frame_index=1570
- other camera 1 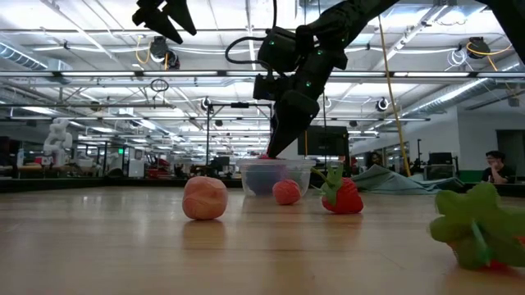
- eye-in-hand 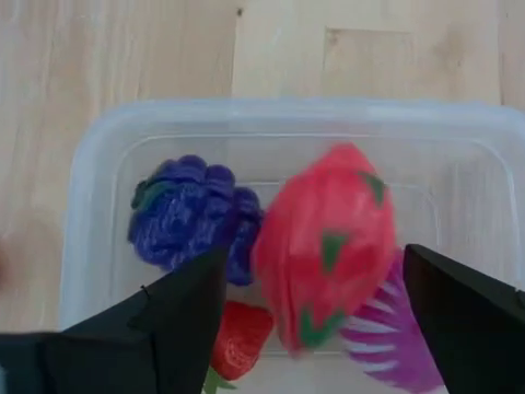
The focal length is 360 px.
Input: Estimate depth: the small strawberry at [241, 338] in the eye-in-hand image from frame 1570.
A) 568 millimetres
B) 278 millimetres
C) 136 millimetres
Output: C
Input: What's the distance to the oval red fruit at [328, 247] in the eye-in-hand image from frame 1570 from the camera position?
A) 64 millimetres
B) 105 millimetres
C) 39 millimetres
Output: B
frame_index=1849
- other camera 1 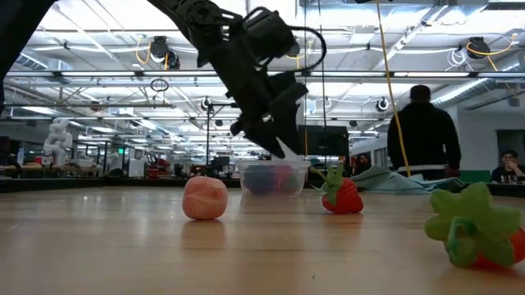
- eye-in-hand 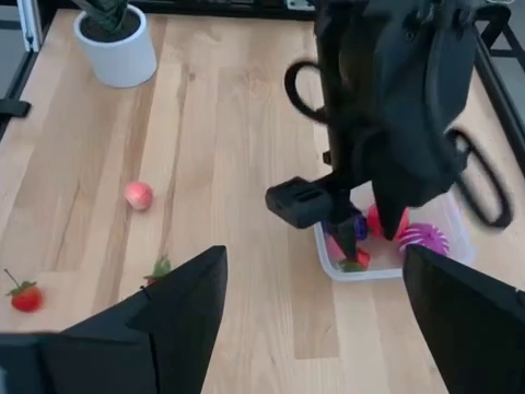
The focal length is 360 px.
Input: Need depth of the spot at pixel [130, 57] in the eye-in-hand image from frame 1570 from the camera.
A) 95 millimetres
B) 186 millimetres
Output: B
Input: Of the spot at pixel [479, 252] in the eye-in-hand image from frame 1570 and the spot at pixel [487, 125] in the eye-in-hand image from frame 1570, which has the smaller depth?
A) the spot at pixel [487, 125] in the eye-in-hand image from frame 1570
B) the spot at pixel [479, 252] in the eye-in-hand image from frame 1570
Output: A
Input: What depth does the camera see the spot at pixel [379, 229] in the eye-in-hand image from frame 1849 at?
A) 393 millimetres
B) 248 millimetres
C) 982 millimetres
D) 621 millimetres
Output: A
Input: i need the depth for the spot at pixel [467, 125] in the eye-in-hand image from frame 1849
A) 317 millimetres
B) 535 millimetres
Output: B
